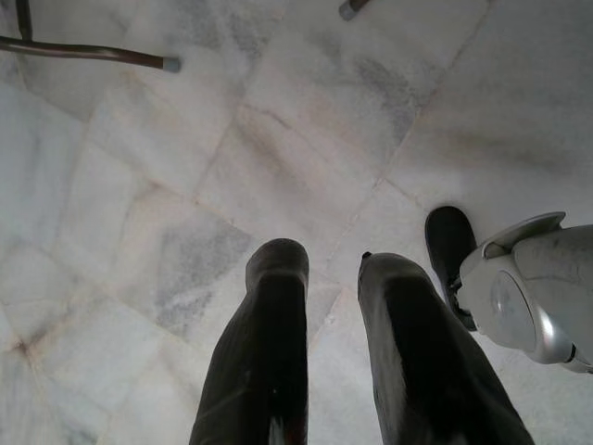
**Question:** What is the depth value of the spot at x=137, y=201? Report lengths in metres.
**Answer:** 0.745

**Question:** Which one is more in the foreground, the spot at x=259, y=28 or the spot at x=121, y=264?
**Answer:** spot at x=259, y=28

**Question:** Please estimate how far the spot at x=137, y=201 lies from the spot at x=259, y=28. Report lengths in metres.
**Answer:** 0.401

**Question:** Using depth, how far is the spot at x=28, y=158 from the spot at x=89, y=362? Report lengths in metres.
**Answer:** 0.466

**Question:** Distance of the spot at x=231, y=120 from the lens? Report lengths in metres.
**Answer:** 0.682

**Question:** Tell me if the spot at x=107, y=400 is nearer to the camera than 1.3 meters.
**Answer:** yep

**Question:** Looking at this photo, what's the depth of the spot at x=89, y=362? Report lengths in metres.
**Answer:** 0.810

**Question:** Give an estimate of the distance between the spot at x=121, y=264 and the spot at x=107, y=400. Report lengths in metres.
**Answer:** 0.306

